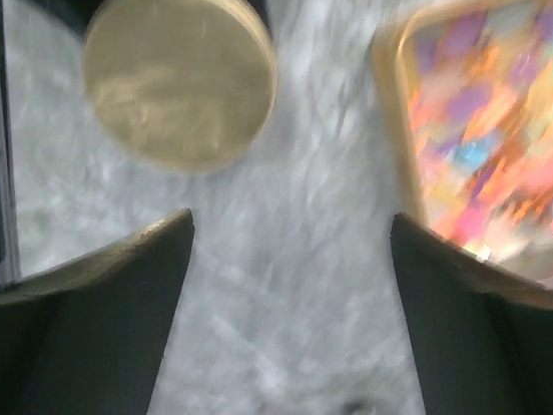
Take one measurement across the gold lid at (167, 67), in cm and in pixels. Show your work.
Physical span ≈ 8.2 cm
Edges: (84, 49), (275, 91)
Span in the image = √((275 − 84)² + (91 − 49)²) = 196 px
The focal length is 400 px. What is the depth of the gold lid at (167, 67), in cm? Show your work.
Depth = focal length × physical span / span in the image = 400 × 8.2 / 196 = 16.7 cm
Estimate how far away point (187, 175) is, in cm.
25.9
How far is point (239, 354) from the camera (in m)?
0.313
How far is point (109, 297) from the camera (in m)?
0.087
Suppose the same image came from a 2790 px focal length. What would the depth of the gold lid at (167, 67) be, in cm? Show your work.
Depth = focal length × physical span / span in the image = 2790 × 8.2 / 196 = 116.7 cm
